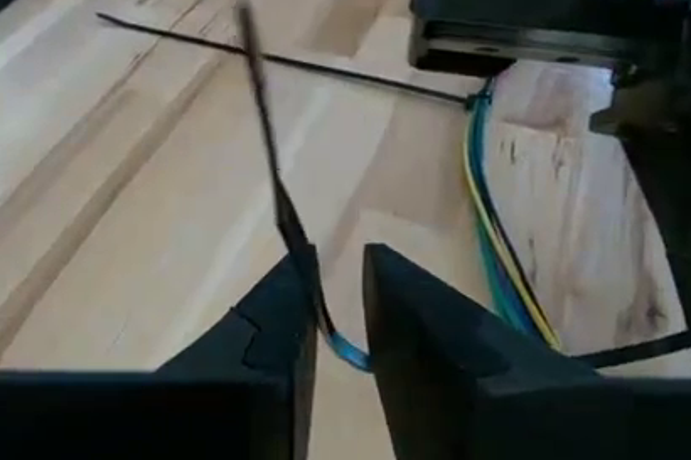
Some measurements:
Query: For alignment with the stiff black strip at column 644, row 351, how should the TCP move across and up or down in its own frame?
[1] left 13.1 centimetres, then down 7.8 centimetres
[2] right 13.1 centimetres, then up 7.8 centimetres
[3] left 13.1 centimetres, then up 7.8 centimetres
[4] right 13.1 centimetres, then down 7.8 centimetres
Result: [4]
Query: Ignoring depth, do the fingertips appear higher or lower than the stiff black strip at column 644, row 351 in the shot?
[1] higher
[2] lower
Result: [1]
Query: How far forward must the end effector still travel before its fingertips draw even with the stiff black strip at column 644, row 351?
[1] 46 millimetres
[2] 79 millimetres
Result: [2]
